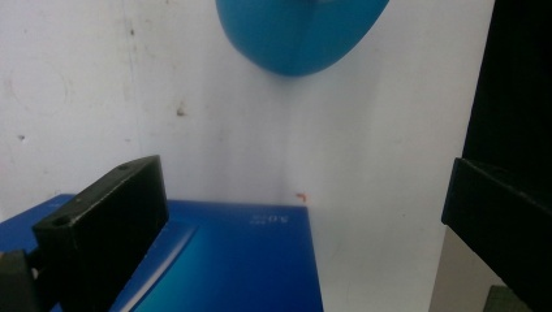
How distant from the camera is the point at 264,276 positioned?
0.179 meters

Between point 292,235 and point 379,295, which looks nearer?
point 292,235

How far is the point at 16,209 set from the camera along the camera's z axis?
28.4 centimetres

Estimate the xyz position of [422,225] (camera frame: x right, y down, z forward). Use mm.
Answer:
(145, 69, 279)

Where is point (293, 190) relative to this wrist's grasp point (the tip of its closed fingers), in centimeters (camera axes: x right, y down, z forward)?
(0.7, 2.5, 15.8)

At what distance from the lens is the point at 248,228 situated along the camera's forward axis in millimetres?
233

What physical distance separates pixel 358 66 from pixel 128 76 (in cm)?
19.9

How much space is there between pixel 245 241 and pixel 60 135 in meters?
0.202

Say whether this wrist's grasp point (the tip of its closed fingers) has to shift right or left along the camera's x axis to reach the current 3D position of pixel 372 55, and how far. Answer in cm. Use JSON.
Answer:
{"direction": "right", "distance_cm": 7.1}

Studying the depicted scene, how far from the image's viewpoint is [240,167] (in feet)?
0.872

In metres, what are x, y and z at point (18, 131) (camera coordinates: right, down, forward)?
(-0.240, -0.023, 0.262)

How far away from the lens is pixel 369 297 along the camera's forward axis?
11.99 inches

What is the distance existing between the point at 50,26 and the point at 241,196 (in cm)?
21.9

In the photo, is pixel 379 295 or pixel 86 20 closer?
pixel 86 20

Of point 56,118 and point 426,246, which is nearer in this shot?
point 56,118

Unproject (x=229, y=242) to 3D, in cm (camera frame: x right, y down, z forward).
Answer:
(-3.5, 6.5, 21.2)

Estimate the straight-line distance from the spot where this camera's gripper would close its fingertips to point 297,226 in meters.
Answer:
0.136

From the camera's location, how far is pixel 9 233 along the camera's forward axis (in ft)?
0.675

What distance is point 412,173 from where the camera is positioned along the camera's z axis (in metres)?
0.265

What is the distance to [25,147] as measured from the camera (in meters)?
0.266

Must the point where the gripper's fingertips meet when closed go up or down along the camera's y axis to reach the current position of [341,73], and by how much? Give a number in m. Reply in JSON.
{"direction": "up", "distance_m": 0.078}

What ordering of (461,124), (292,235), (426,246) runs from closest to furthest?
(292,235) < (461,124) < (426,246)

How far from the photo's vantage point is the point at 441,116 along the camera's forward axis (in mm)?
249

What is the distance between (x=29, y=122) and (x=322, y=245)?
0.302 metres

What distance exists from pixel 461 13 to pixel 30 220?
383 millimetres

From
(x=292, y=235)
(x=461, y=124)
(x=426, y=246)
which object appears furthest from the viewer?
(x=426, y=246)

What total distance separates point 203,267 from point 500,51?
0.289 metres
